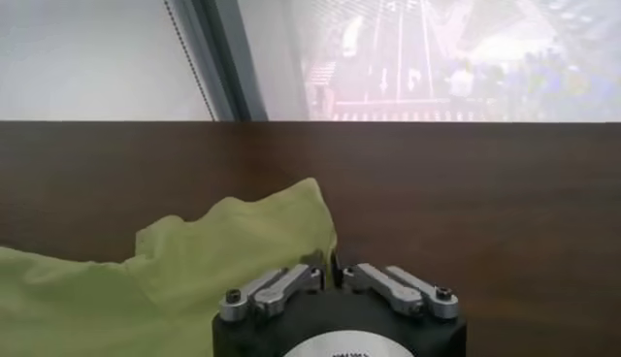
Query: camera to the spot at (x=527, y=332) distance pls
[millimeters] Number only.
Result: 196
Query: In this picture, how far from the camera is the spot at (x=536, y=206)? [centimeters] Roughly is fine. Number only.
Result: 27
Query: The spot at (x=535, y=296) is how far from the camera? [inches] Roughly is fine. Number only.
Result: 8
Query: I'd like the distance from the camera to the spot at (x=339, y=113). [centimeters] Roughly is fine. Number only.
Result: 51
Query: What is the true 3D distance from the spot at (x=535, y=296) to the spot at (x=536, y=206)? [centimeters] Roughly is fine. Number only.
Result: 9
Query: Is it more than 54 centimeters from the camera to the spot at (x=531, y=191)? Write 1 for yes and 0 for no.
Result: 0
